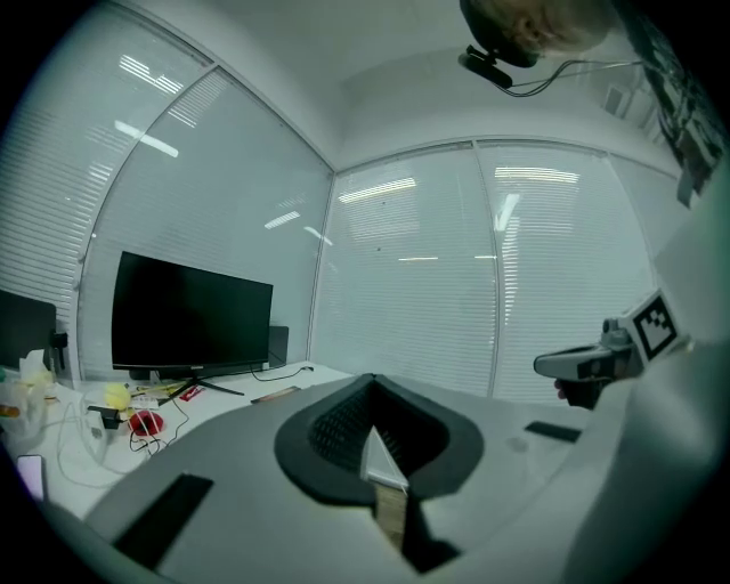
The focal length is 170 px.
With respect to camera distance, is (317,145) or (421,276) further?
(317,145)

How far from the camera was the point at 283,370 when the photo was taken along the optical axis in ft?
2.950

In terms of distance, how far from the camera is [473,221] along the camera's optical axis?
33.36 inches

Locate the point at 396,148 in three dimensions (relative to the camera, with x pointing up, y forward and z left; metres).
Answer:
(1.167, 1.155, -0.239)

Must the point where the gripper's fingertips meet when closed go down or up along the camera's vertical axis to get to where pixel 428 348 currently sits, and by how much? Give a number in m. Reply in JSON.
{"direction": "down", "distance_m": 0.249}

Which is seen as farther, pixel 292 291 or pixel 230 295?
pixel 292 291

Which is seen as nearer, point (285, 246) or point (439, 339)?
point (439, 339)

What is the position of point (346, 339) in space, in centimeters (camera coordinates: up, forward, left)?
(-30.9, 108.5, 13.5)

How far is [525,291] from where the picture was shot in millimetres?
687

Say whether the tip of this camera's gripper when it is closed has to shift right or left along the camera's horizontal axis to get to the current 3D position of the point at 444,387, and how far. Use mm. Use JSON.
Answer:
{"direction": "right", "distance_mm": 396}

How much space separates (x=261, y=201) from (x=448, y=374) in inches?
55.54

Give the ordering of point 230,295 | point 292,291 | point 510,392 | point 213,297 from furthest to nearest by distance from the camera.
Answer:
point 292,291 > point 510,392 > point 230,295 > point 213,297

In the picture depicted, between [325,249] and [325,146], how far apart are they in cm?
99.1

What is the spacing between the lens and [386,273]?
1035 millimetres

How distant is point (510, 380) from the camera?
652 mm

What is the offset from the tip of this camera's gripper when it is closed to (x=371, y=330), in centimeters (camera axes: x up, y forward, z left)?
(-17.9, 91.0, -1.8)

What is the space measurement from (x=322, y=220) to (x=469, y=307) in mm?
1219

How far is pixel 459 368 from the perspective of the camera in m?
0.776

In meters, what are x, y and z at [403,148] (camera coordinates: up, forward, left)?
(1.121, 1.104, -0.283)

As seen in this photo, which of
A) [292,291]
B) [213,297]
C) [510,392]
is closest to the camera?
[213,297]

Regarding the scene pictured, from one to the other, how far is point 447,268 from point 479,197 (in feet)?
1.624

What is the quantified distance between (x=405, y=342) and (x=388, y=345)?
10.1 centimetres

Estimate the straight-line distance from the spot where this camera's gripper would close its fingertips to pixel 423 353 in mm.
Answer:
859

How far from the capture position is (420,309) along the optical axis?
0.915 metres

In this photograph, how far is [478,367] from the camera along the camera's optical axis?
73.6cm

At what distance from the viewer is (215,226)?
63.2 cm

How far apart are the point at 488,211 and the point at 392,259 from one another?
0.638m
